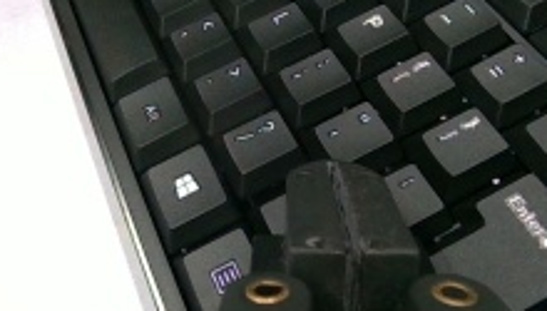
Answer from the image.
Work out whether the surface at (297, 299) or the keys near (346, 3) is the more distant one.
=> The keys near (346, 3)
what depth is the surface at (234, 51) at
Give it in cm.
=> 14.3 cm
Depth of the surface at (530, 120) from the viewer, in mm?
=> 117 mm
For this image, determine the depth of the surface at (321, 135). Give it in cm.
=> 12.2 cm
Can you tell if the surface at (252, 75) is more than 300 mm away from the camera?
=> No
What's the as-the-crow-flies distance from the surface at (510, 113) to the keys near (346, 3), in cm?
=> 5.1 cm
